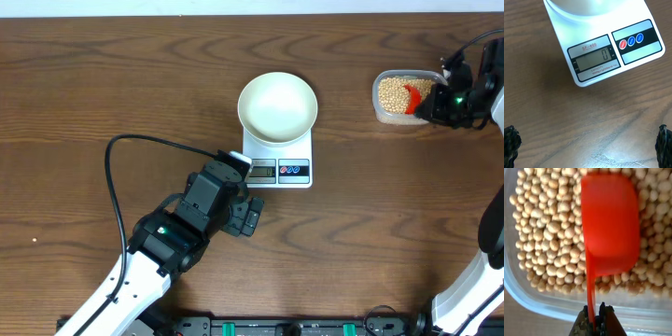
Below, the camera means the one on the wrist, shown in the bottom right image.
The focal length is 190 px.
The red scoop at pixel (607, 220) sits 101 millimeters from the camera.
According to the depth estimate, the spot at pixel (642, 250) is 113 millimeters from the camera.
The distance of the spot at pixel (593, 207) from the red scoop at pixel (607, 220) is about 10 millimeters.
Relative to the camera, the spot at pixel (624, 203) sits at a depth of 102 millimeters.
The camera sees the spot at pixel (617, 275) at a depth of 119 millimeters.
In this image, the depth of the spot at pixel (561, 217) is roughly 130 millimeters.
